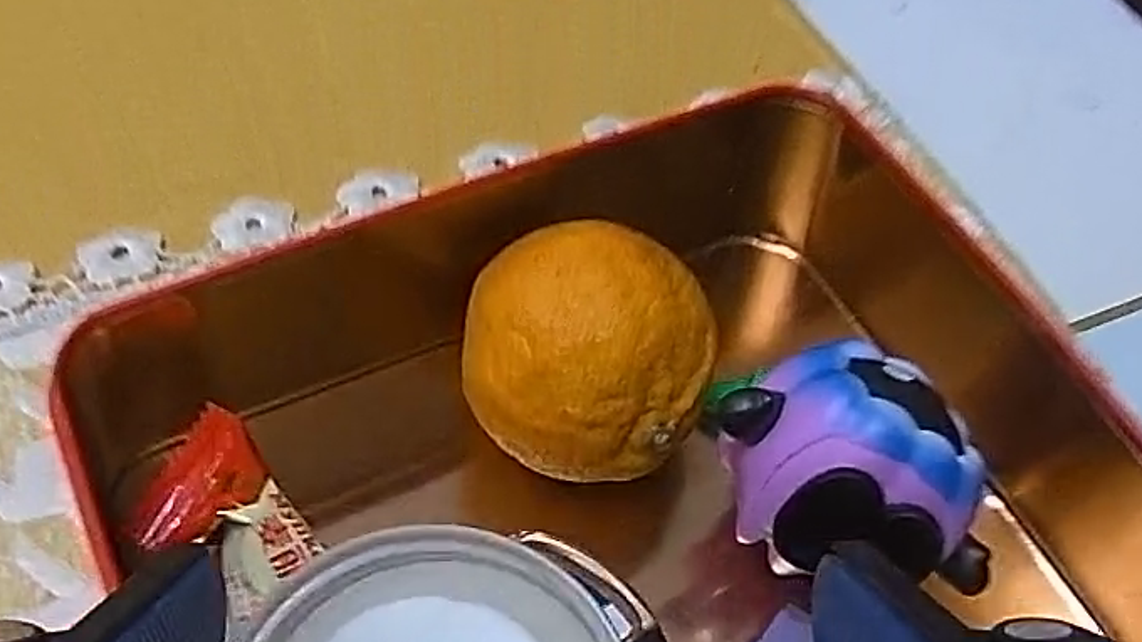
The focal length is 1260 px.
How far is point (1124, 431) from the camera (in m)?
0.22
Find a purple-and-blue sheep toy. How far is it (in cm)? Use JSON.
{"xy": [835, 446], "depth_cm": 22.2}
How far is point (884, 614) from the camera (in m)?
0.13
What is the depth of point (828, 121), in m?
0.28
